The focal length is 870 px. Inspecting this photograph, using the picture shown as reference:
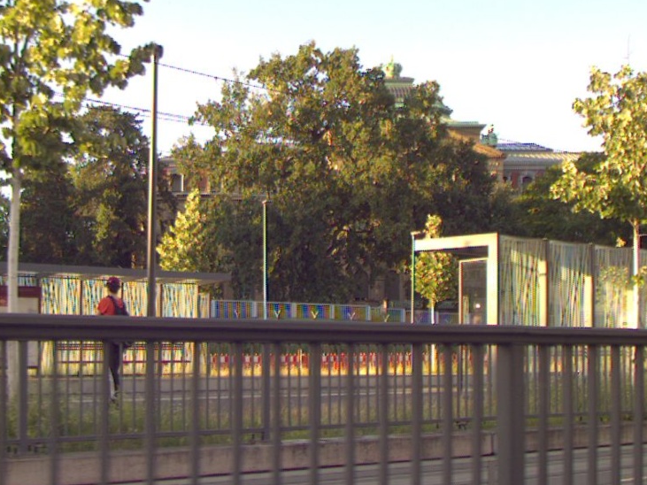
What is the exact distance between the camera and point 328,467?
28.6 ft

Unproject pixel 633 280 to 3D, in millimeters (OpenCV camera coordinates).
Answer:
(4903, 631, 14703)

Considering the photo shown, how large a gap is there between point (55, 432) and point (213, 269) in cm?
1522

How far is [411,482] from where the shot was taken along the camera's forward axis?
9265mm

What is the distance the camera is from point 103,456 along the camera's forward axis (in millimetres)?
7313

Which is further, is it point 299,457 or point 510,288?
point 510,288

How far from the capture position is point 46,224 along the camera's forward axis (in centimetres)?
7464

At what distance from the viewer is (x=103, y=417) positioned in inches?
350

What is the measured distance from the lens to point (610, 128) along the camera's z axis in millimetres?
14287

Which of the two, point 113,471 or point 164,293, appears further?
point 164,293

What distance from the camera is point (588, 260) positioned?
1624 centimetres

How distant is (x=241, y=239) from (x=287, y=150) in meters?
15.6

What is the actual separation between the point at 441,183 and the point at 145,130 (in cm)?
5173

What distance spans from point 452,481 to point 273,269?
199ft

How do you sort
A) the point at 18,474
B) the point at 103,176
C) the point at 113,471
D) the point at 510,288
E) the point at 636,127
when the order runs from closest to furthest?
the point at 18,474, the point at 113,471, the point at 636,127, the point at 510,288, the point at 103,176

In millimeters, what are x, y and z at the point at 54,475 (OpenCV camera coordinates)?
(-2272, 1887, 7032)

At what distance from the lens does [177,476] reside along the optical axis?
25.2 feet

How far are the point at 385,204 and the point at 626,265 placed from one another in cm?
4483

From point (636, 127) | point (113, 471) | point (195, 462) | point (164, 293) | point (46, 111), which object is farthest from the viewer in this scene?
point (164, 293)

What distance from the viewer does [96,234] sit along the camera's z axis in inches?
3061

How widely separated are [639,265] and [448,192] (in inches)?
1869

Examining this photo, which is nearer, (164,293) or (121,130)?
(121,130)

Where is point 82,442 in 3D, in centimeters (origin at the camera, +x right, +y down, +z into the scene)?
(-226, 180, 786)
